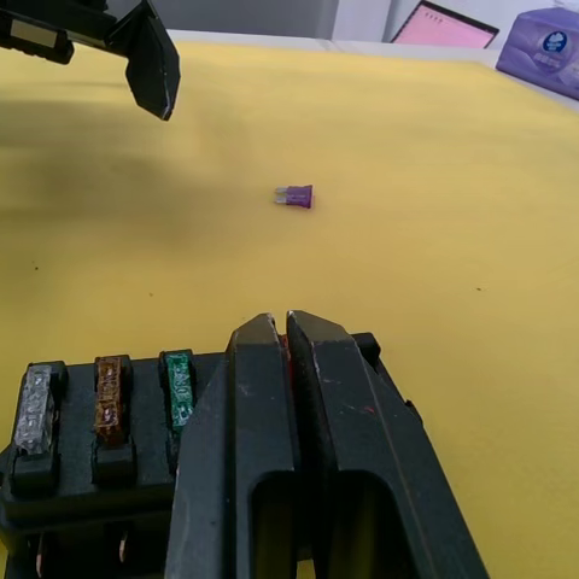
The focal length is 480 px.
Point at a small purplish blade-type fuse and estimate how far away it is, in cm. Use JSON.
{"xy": [34, 431], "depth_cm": 9.8}
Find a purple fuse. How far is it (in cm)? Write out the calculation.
Pixel: (291, 196)
Opposite edges: (276, 196), (311, 196)
Apparent size = 311 - 276 = 35 px
Actual size ≈ 1.7 cm
Distance from the camera = focal length · actual size / apparent size = 480 · 1.7 / 35 = 23.3 cm
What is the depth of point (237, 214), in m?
0.212
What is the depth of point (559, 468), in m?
0.126
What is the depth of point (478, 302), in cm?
17.9
